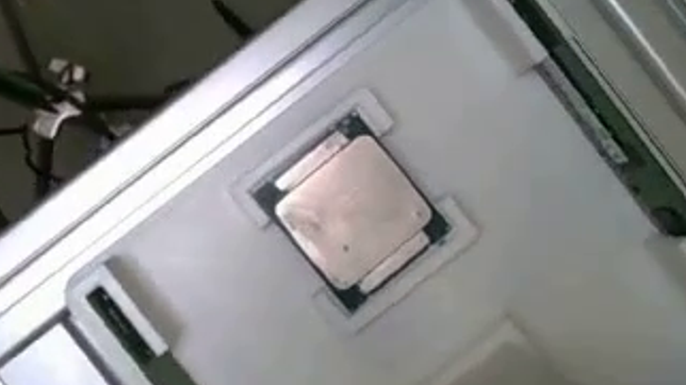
The estimated width of the square silver processor is 4.2cm.
Relative to the camera, the square silver processor sits at a depth of 27.8cm.
